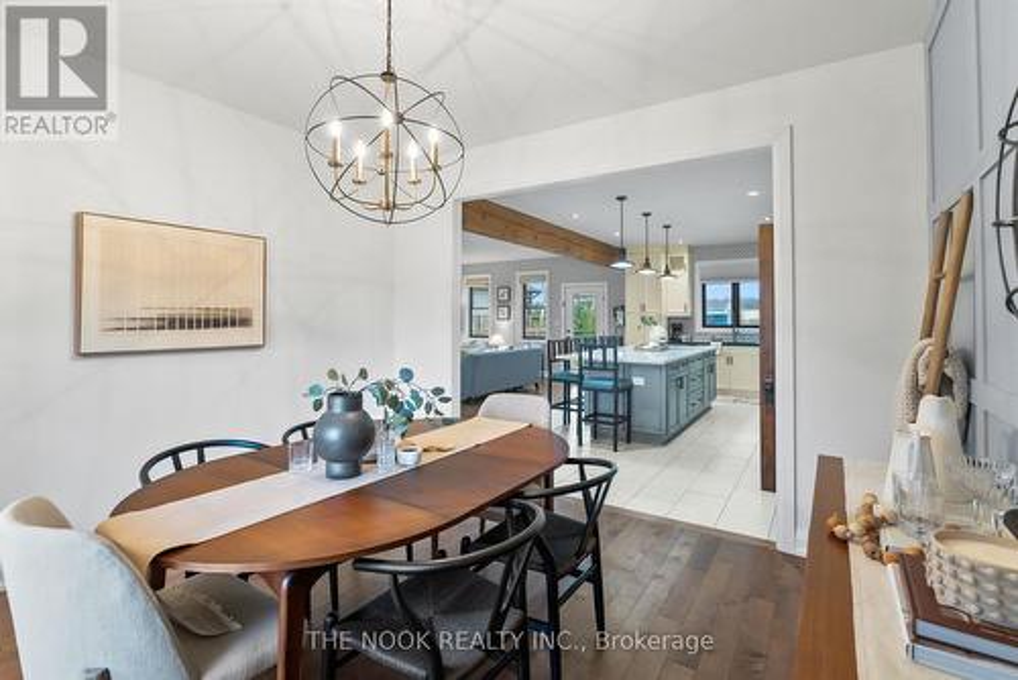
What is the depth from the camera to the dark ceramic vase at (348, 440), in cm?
169.0
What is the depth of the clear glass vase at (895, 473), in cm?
126.5
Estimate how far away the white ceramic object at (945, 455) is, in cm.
127.6
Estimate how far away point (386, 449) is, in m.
1.840
